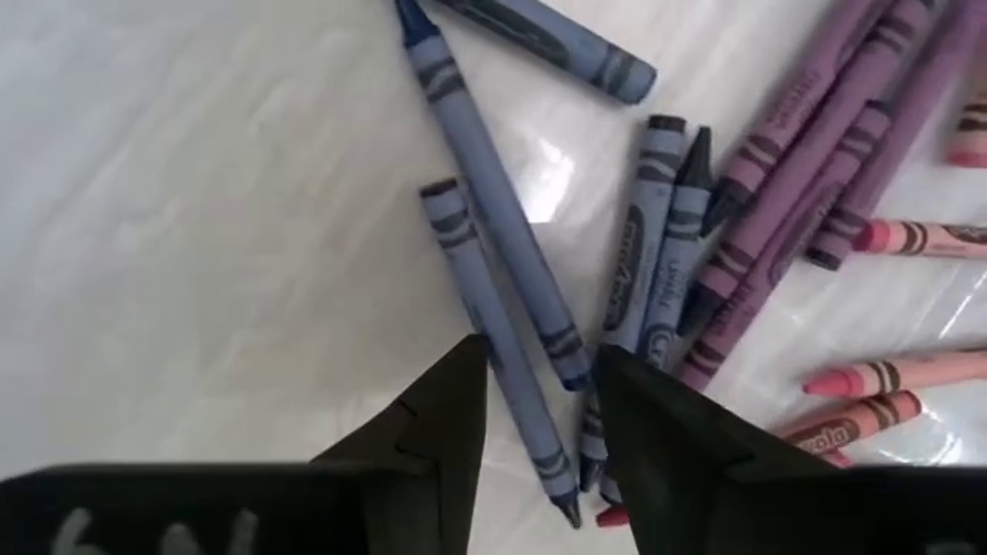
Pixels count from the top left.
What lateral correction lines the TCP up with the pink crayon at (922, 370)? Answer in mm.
108 mm to the right
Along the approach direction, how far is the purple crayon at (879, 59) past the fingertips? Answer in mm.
37 mm
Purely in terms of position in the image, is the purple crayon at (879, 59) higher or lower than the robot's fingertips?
Higher
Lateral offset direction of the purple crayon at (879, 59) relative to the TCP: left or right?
Right
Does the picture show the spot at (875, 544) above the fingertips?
No
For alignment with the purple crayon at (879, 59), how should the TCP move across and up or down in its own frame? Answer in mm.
84 mm to the right / 64 mm up
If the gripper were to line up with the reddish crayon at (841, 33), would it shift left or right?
Right
